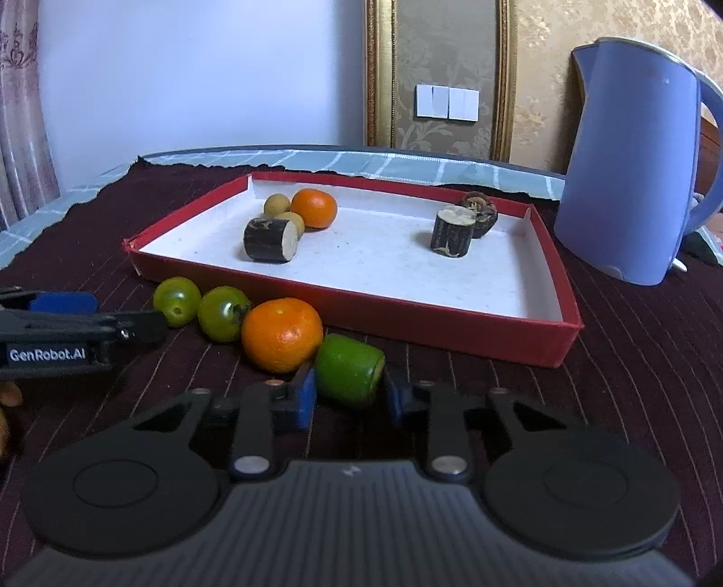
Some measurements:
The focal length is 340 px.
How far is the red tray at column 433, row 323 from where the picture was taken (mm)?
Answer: 174 millimeters
